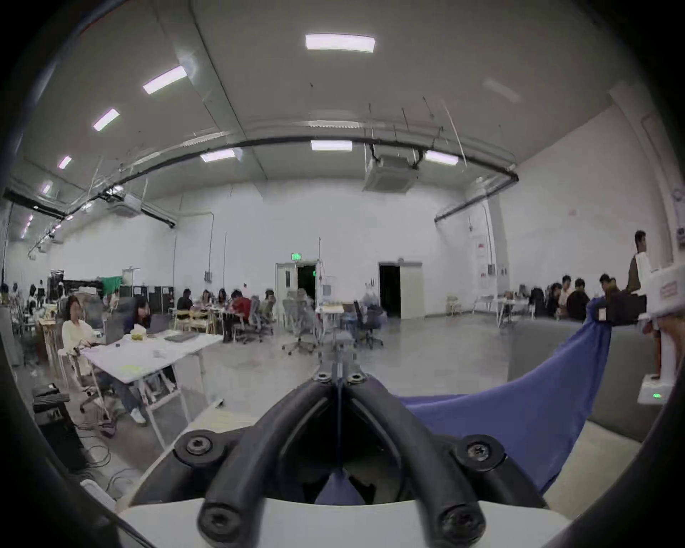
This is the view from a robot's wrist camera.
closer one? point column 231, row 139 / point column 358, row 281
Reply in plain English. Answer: Pretty sure it's point column 231, row 139.
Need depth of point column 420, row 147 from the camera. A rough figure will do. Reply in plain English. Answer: I'd say 298 cm.
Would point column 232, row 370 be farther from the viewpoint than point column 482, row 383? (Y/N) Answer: Y
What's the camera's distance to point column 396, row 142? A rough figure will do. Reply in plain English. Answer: Roughly 293 cm from the viewpoint.
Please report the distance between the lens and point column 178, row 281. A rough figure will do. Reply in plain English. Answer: Close to 630 cm.
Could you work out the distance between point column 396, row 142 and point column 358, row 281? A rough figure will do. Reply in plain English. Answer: Best guess: 466 cm.
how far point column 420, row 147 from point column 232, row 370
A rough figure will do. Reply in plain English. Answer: Roughly 483 cm.
